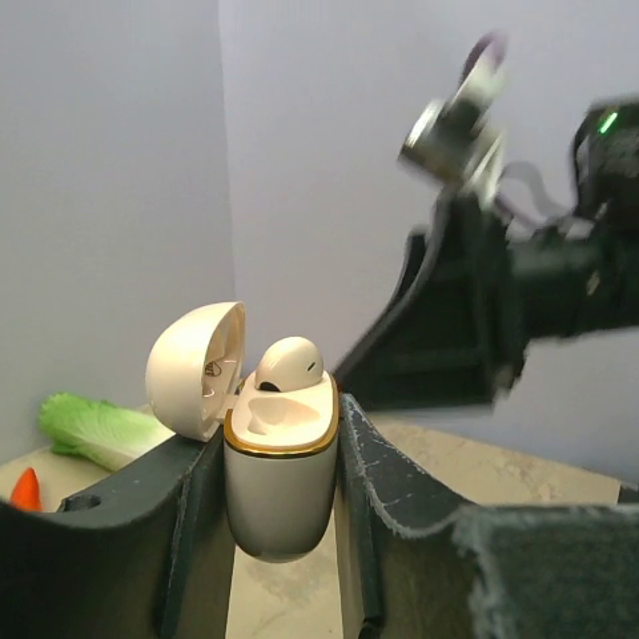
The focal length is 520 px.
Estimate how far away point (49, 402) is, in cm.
71.6
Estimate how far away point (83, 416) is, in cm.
68.0
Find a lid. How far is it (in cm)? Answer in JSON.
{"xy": [195, 365], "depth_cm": 9.7}
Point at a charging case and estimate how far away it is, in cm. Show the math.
Position in the image: (280, 435)
Edges: (190, 313), (326, 526)
Apparent size = √((326 − 190)² + (526 − 313)²) = 253 px
Actual size ≈ 5.3 cm
Distance = focal length × actual size / apparent size = 520 × 5.3 / 253 = 10.9 cm
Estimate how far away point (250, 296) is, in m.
1.016
